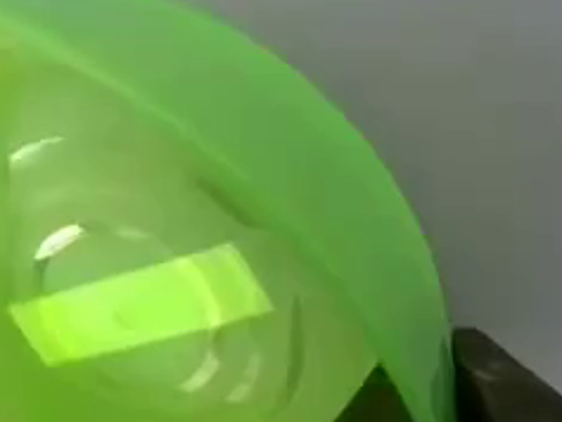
Q1. Range to the thin green wall @ (423, 368)?
A1. It's about 8.8 cm away.

Q2. What's the camera depth reading for the spot at (91, 321)?
A2. Somewhere near 14.3 cm.

Q3. Identify the one closer to the camera: the spot at (110, 361) or the spot at (430, 91).
A3. Closer: the spot at (430, 91)

